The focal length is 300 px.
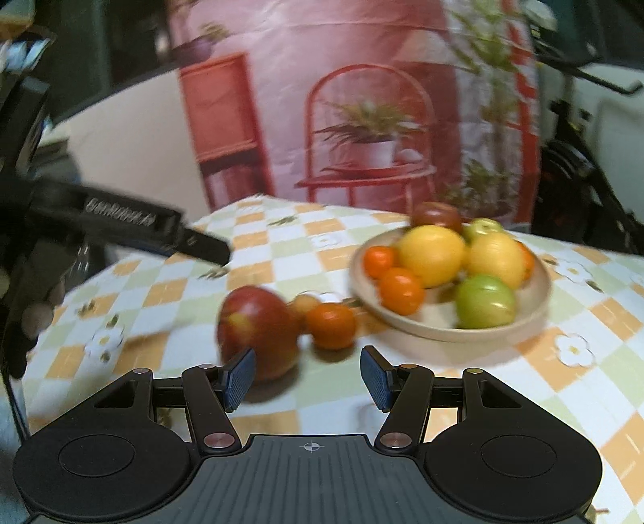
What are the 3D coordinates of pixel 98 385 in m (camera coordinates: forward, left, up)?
(0.214, 0.192, -0.095)

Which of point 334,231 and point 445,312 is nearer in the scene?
point 445,312

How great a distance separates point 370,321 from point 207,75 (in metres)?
0.832

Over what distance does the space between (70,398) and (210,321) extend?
16.7cm

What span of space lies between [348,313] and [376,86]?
0.820m

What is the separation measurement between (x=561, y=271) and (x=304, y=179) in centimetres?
75.6

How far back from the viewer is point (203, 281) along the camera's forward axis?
353 millimetres

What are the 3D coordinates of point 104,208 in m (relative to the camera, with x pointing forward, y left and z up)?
(0.114, 0.094, 0.034)

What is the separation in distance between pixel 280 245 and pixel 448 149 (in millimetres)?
782

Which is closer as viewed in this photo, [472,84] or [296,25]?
[296,25]

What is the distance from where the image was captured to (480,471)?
0.138 ft

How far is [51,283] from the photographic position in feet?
0.436

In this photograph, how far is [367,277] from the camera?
0.941 ft

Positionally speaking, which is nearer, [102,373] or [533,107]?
[102,373]

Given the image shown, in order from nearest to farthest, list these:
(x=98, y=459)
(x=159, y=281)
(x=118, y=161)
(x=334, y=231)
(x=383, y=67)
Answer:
1. (x=98, y=459)
2. (x=159, y=281)
3. (x=334, y=231)
4. (x=383, y=67)
5. (x=118, y=161)

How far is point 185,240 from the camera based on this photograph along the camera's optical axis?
178mm

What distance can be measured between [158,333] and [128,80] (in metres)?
1.334

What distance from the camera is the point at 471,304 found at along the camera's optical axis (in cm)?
18.7

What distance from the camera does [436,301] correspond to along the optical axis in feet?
0.807

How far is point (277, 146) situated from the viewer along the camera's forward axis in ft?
2.674

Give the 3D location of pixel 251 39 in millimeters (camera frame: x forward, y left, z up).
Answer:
(637, 159, 688)

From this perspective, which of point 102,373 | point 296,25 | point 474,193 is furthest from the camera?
point 474,193

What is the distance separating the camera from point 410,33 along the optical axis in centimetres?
64.7
